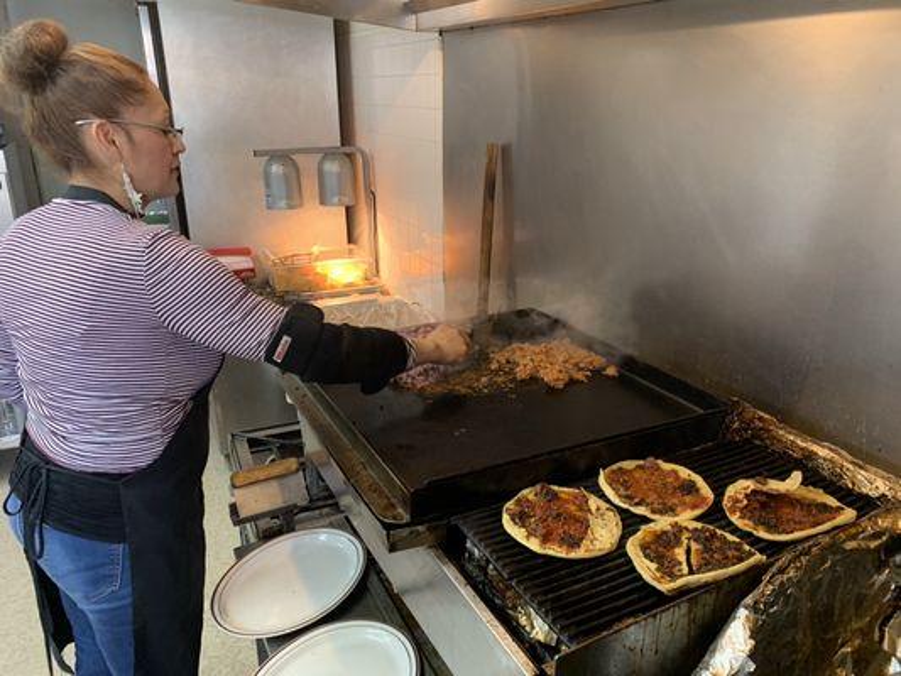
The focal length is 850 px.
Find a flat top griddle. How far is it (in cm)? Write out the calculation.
Location: (514, 425)
Opposite edges: (338, 458), (720, 401)
Size in pixels = sqrt((720 - 338)**2 + (458 - 401)**2) = 386 px
Real size ~ 59.1 cm
Depth = focal length * real size / size in pixels = 850 * 59.1 / 386 = 130.1 cm
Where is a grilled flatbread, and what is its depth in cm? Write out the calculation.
Location: (687, 555)
Opposite edges: (626, 551), (764, 558)
Size in pixels = sqrt((764 - 626)**2 + (558 - 551)**2) = 138 px
Real size ~ 17.0 cm
Depth = focal length * real size / size in pixels = 850 * 17.0 / 138 = 104.7 cm
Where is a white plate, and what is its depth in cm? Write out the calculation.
Location: (288, 583)
Opposite edges: (213, 617), (362, 546)
Size in pixels = sqrt((362 - 213)**2 + (617 - 546)**2) = 165 px
Real size ~ 28.6 cm
Depth = focal length * real size / size in pixels = 850 * 28.6 / 165 = 147.3 cm
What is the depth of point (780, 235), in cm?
124.8
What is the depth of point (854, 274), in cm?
116.3
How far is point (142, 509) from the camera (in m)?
1.279
